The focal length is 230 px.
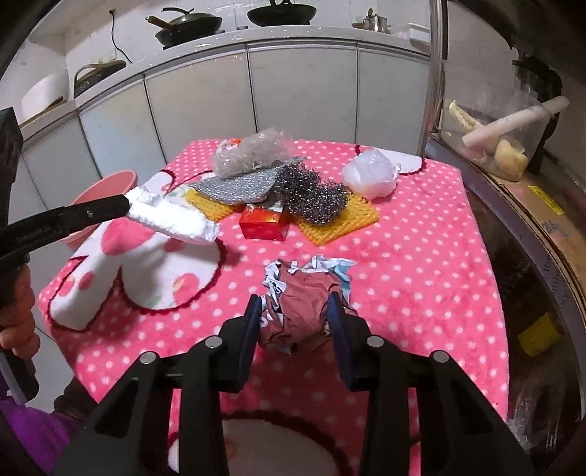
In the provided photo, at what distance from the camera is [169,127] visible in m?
0.69

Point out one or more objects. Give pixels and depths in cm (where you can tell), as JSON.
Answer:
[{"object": "red box", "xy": [264, 223], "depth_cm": 20.5}, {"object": "white plastic bag", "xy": [370, 176], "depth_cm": 22.7}, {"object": "yellow mesh", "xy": [341, 223]}, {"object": "pink polka-dot blanket", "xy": [421, 264], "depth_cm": 18.5}]

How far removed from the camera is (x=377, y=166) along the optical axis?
0.23m

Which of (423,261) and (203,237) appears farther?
(423,261)

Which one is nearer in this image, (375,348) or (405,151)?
(375,348)

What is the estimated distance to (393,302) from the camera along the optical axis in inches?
6.36

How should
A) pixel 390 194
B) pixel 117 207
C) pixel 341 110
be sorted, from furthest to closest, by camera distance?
pixel 341 110 > pixel 390 194 > pixel 117 207

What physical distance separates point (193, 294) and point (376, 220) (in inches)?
7.63

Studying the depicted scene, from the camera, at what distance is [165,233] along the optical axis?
156 mm

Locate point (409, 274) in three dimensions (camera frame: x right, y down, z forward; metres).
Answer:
(0.102, 0.028, 0.179)

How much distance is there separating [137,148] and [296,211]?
0.90 meters

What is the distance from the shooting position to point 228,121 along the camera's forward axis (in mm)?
727

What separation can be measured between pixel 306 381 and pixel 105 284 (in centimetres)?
22.8

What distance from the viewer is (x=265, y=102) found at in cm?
69.9

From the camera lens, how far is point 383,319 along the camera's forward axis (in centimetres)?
15.3

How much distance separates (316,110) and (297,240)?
725 mm

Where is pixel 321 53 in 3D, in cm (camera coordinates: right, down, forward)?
(9.6, -66.2, 57.9)

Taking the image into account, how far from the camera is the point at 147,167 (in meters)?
0.78
